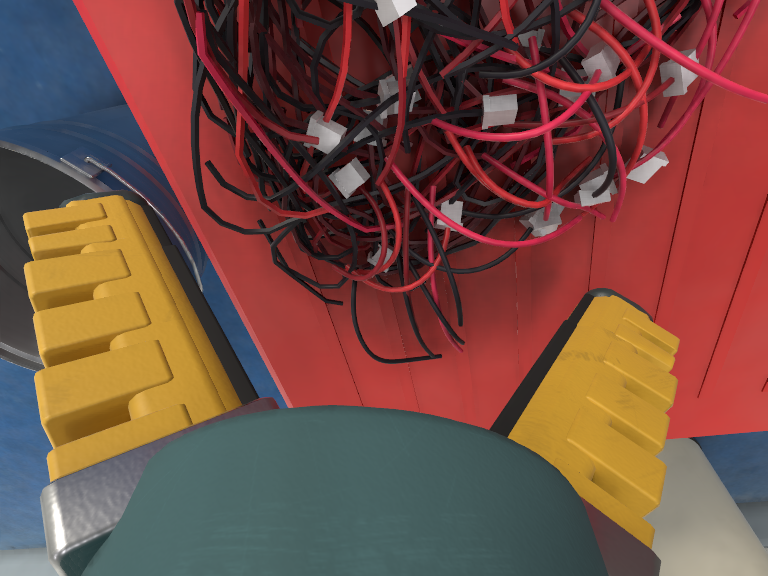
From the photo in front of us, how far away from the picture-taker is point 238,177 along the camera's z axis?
0.130 m

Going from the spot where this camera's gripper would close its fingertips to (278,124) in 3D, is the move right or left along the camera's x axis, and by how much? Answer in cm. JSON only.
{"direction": "left", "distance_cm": 2.0}

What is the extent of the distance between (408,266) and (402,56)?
0.195 feet

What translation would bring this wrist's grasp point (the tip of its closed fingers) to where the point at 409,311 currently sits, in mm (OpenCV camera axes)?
(12, 8, 20)

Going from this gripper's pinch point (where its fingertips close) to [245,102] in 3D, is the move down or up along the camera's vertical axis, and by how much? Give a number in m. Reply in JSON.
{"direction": "up", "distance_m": 0.036}

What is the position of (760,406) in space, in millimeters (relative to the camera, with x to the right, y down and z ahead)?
(165, 52, 185)

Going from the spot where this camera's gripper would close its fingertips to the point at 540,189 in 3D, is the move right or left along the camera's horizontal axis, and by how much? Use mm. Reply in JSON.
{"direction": "right", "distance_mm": 44}

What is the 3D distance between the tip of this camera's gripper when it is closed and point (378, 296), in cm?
3.7

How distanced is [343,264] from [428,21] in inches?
3.12

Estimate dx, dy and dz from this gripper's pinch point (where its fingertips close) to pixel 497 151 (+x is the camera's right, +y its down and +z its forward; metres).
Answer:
(0.034, -0.037, -0.005)

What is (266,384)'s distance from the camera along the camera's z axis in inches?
34.14

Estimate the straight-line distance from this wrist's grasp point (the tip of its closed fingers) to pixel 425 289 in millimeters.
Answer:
19

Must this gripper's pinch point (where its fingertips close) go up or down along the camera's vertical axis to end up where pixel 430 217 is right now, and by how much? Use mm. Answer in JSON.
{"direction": "up", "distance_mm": 20}

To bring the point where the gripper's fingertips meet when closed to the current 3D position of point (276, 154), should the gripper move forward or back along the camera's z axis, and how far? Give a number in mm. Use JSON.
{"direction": "back", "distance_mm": 26}

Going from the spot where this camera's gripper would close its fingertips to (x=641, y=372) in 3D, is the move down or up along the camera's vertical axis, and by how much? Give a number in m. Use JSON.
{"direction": "down", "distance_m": 0.018}

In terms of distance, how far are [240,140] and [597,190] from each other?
0.295 feet

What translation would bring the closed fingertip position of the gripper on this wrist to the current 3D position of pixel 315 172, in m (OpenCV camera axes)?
(-0.013, -0.028, -0.017)

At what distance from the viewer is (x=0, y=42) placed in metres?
0.512

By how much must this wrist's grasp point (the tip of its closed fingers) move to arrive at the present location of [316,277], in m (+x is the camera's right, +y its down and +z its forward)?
(-0.021, -0.004, 0.033)

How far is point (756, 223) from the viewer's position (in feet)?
0.438
